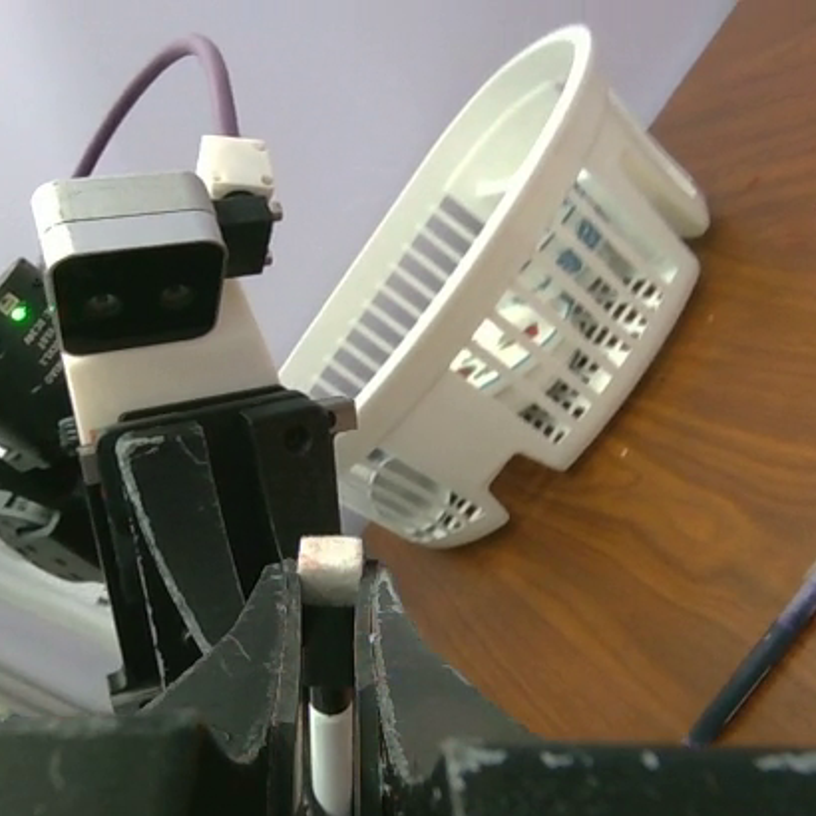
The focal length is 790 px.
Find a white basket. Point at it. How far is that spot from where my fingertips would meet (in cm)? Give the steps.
Where the fingertips would meet: at (331, 584), depth ≈ 14.9 cm
White basket: at (518, 287), depth ≈ 47.1 cm
Forward = object depth - fingertip depth = 47.1 - 14.9 = 32.2 cm
Right of the fingertips ≈ 11.0 cm
Down from the fingertips ≈ -14.0 cm
Distance = √(forward² + right² + down²) = √(32.2² + 11.0² + (-14.0)²) = 36.8 cm
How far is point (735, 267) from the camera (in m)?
0.512
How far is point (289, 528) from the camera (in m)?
0.209
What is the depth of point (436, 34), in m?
0.739
